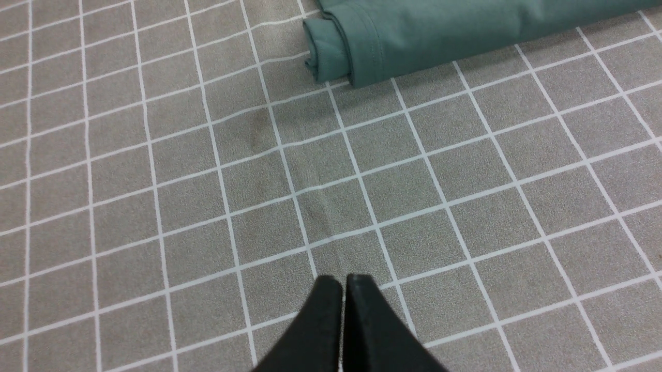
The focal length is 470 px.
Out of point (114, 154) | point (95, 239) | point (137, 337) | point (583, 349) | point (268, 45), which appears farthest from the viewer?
point (268, 45)

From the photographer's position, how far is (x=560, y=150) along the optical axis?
1.037 feet

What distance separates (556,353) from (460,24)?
8.67 inches

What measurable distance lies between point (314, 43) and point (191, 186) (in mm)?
136

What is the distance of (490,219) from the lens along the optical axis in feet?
0.99

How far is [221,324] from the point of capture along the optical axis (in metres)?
0.29

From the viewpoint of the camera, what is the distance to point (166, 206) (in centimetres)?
33.5

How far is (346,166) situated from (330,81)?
0.08m

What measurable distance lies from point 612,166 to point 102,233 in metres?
0.35

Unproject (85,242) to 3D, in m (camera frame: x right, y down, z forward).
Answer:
(-0.175, 0.036, 0.331)

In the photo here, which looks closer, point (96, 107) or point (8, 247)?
point (8, 247)

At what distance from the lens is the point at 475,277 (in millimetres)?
287

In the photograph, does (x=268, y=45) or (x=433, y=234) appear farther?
(x=268, y=45)

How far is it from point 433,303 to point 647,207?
147mm

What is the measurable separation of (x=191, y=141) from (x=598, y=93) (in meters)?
0.30

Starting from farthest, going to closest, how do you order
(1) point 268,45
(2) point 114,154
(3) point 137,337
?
(1) point 268,45, (2) point 114,154, (3) point 137,337

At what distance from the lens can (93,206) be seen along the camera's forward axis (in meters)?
0.34

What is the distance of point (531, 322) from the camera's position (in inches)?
10.75

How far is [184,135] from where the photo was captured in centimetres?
35.9

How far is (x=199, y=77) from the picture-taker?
0.38 metres

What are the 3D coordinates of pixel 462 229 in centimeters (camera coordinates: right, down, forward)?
(8.3, 2.4, 30.1)

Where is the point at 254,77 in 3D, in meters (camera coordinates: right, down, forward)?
(-0.063, -0.092, 0.373)

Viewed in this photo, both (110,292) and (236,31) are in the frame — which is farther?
(236,31)
